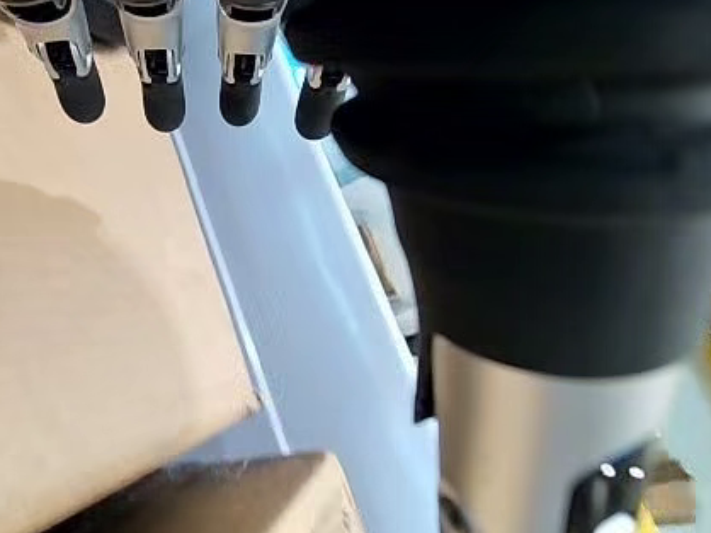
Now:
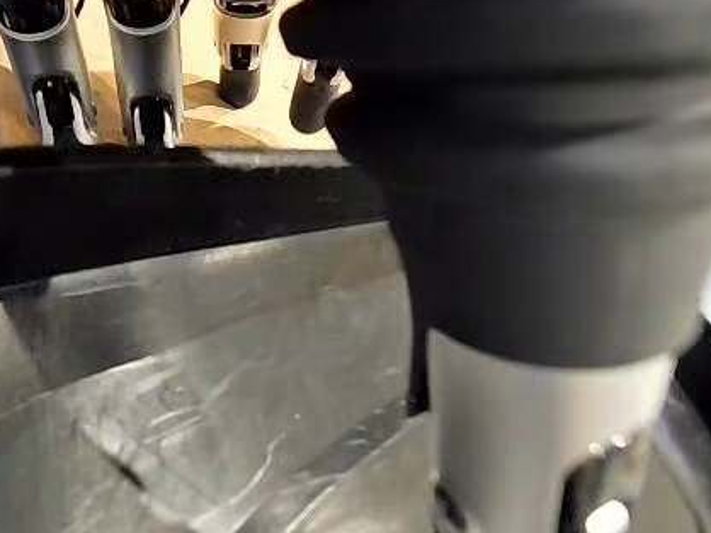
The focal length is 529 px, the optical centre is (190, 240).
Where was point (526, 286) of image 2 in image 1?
on the gripper
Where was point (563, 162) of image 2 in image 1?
moved
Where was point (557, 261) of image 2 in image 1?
on the gripper
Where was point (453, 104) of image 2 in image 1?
on the gripper
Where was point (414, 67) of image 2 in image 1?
on the gripper
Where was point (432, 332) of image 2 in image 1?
on the gripper
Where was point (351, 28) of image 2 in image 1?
on the gripper
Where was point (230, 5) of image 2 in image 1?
on the gripper
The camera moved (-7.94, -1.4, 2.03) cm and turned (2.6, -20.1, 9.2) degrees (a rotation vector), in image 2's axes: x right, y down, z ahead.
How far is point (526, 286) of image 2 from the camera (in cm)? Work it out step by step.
Same point in image 1: it moves with the camera, so can't triangulate
Depth ≈ 5.7 cm
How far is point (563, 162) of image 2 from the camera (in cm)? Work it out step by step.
Same point in image 1: it moved, so can't triangulate
Depth ≈ 5.0 cm
